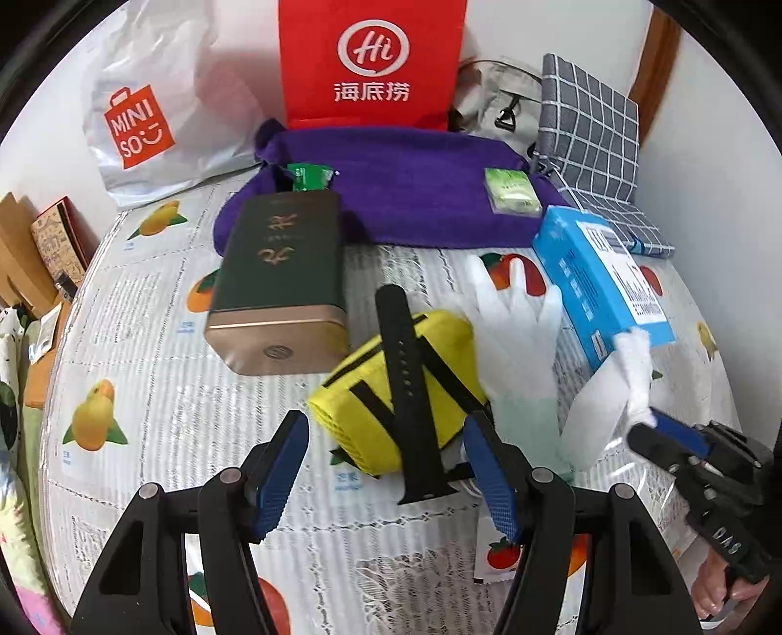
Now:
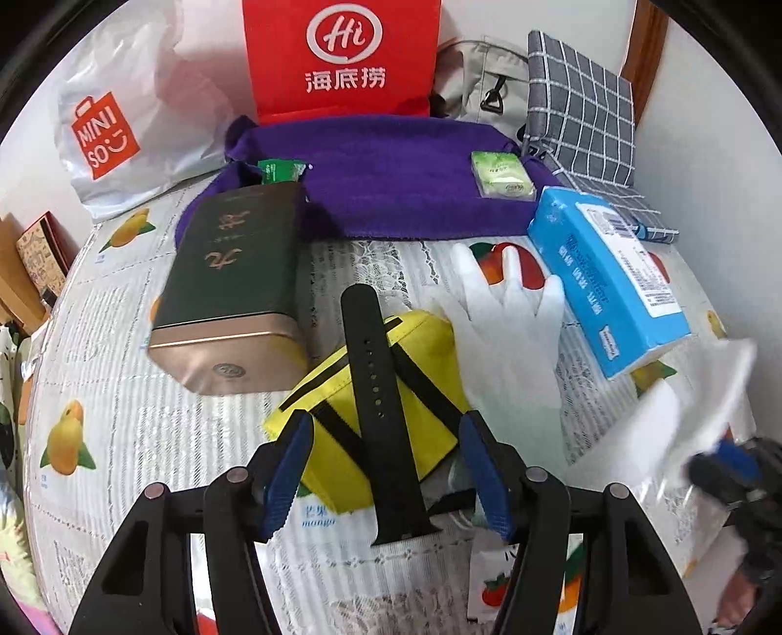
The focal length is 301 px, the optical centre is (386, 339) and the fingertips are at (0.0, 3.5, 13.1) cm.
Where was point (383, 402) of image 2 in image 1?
[411, 383]
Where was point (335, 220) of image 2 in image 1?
[364, 226]
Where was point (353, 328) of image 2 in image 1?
[386, 321]
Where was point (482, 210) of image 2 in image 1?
[493, 224]
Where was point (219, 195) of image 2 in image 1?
[262, 197]
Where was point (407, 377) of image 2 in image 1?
[430, 364]
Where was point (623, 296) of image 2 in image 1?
[612, 305]
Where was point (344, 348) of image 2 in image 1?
[379, 337]
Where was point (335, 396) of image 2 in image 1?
[370, 377]
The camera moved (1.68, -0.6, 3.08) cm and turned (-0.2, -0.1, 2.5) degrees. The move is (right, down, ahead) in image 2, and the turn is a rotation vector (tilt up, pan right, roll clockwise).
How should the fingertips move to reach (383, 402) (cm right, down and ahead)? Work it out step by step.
Match in image 1: (411, 383)
Lens distortion: small
With the camera's turn undone = (411, 383) rotated by (0.2, 0.1, -2.5) degrees = (413, 381)
Shift in x = 413 - 383 = 30 px
Pixels from centre = 413 - 386 = 27 px
Depth = (focal length * move right - pixels from centre * move ahead) / shift = (301 * 1.68 - 27 * 3.08) / 30 = (505.68 - 83.16) / 30 = 422.52 / 30 = 14.1 cm
Right of the camera = (x - centre x) * depth / focal length = (383 - 386) * 14.1 / 301 = -0.1 cm
Down from the camera = (y - centre y) * depth / focal length = (402 - 339) * 14.1 / 301 = 3.0 cm
Offset = (right, down, depth) - fingertips = (-0.1, 3.0, 14.1) - (0.0, 3.5, 13.1) = (-0.1, -0.5, 1.0) cm
Between the fingers? maybe
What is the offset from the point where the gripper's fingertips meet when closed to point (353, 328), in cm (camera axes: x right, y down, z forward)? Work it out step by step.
Match in image 1: (386, 321)
Lens distortion: small
With the camera's turn undone = (386, 321) rotated by (0.2, 0.1, -2.5) degrees = (386, 320)
Shift in x = 386 - 353 = 33 px
Pixels from centre = 386 - 386 = 0 px
Depth = (focal length * move right - pixels from centre * move ahead) / shift = (301 * 1.68 - 0 * 3.08) / 33 = (505.68 - 0) / 33 = 505.68 / 33 = 15.3 cm
Right of the camera = (x - centre x) * depth / focal length = (353 - 386) * 15.3 / 301 = -1.7 cm
Down from the camera = (y - centre y) * depth / focal length = (328 - 339) * 15.3 / 301 = -0.6 cm
Offset = (right, down, depth) - fingertips = (-1.7, -0.6, 15.3) - (0.0, 3.5, 13.1) = (-1.7, -4.1, 2.2) cm
Between the fingers? no
